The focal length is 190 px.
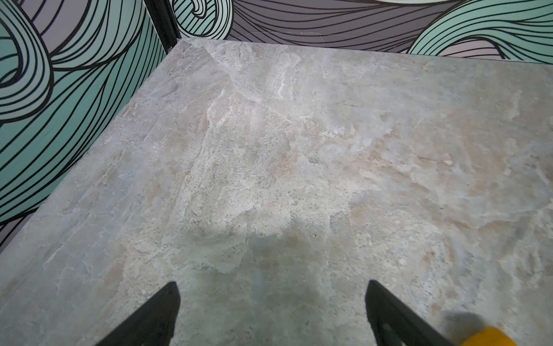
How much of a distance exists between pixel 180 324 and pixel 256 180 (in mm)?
120

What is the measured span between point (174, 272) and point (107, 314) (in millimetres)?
48

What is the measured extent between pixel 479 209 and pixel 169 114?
34.4 centimetres

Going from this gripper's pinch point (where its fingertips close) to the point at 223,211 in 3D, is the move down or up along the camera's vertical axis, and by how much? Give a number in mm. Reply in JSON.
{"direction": "up", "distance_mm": 22}

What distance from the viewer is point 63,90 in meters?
0.236

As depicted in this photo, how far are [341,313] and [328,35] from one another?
400 millimetres

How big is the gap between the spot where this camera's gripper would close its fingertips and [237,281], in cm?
6.4

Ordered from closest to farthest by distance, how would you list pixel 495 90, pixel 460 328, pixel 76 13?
pixel 460 328, pixel 76 13, pixel 495 90

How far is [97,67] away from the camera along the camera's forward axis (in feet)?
0.895

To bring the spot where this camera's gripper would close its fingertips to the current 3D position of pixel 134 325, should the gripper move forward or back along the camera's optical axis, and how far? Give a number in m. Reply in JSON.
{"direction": "back", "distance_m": 0.028}

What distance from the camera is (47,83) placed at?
22.1 centimetres

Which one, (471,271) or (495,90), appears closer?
(471,271)

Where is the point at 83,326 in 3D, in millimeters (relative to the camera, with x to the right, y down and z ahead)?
(-132, 97, 134)

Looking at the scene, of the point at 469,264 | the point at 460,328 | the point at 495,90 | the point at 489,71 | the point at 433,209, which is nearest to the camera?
the point at 460,328

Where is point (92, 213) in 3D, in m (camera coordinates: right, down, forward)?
(-0.167, 0.031, 0.179)

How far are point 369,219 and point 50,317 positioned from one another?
25.3cm

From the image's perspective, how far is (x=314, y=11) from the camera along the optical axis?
33.3 centimetres

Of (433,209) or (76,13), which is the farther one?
(76,13)

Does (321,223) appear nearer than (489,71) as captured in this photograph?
Yes

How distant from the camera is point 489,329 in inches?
4.87

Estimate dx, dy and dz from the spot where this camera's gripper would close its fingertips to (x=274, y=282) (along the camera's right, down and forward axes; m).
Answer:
(0.002, 0.024, 0.053)

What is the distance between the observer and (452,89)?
0.880 ft

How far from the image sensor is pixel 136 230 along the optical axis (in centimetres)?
17.0

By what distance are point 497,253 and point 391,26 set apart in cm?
34.6

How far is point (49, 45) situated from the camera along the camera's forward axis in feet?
0.720

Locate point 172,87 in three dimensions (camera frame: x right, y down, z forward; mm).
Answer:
(-144, -122, 279)

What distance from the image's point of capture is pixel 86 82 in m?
0.260
